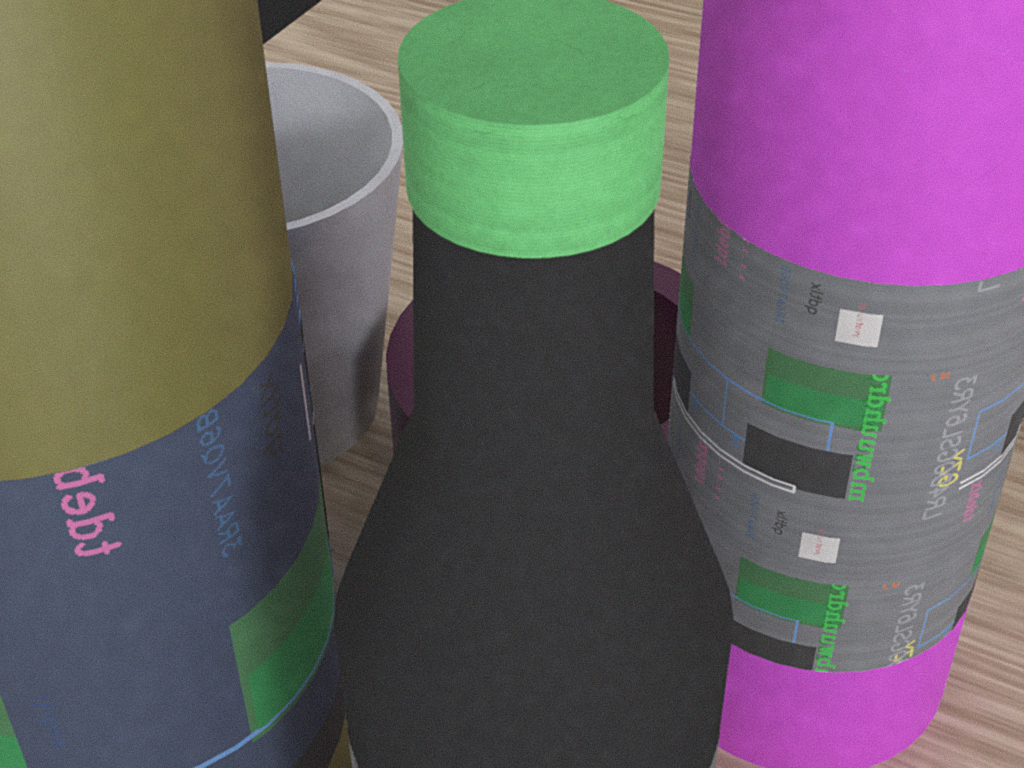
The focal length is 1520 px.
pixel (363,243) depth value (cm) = 40.3
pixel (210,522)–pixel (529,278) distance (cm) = 10.4
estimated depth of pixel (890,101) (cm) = 24.9
